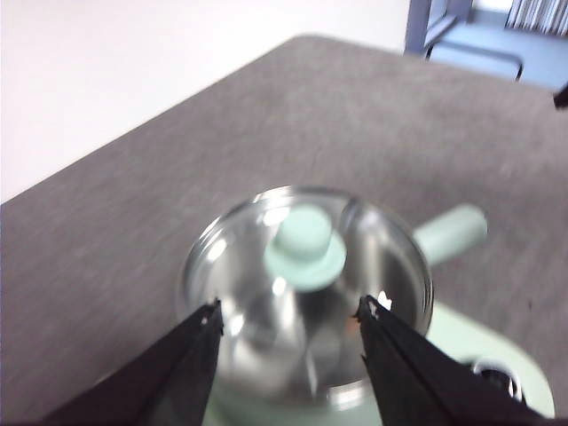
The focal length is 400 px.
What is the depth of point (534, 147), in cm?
59.4
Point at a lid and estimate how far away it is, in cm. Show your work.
Location: (288, 262)
Edge pixels: (183, 270), (428, 321)
Span in pixels = √((428 - 183)² + (321 - 270)²) = 250 px
Actual span ≈ 15.6 cm
Distance from the camera = focal length × actual span / span in pixels = 400 × 15.6 / 250 = 25.0 cm
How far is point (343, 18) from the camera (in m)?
1.068
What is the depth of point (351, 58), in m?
0.843
